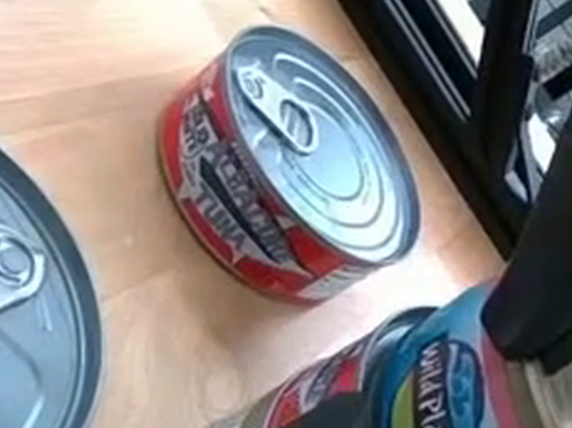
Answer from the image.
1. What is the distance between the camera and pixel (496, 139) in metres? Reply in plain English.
Looks like 0.381 m.
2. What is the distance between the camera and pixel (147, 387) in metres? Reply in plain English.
Looks like 0.207 m.
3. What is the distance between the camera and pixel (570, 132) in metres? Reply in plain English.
Looks like 0.128 m.
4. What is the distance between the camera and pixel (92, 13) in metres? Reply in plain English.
Looks like 0.273 m.
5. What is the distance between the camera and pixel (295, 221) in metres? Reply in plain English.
Looks like 0.235 m.
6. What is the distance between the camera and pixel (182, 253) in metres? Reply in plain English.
Looks like 0.242 m.
